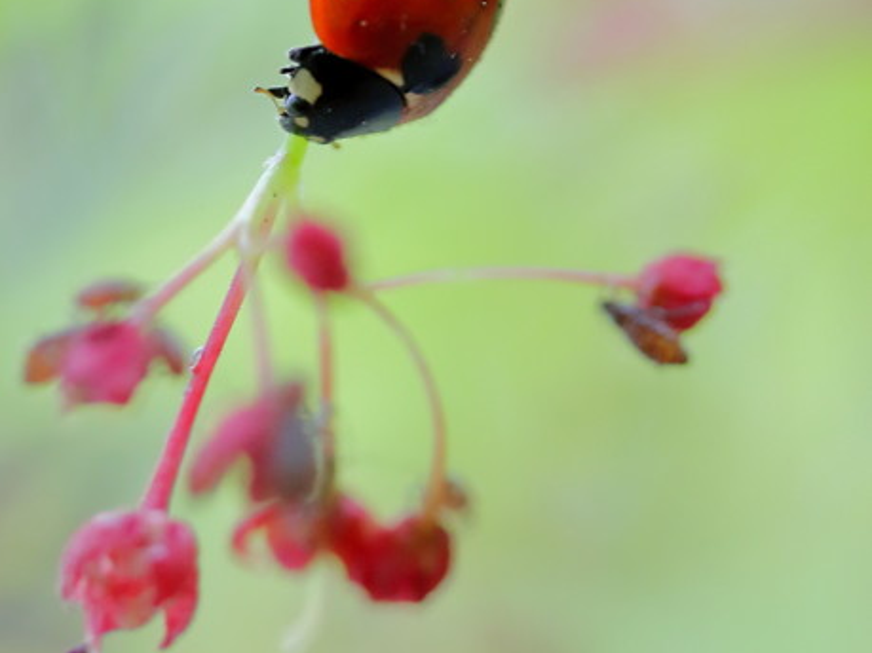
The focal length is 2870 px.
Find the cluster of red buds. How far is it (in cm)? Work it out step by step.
Pixel: (287, 420)
Opposite edges: (65, 549), (701, 257)
Size in the image = √((701 - 65)² + (549 - 257)²) = 700 px
Real size ≈ 1.6 cm
Depth = focal length · real size / size in the image = 2870 · 1.6 / 700 = 6.6 cm
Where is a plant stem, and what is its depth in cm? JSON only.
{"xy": [228, 310], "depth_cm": 6.0}
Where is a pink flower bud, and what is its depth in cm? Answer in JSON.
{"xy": [130, 578], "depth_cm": 6.1}
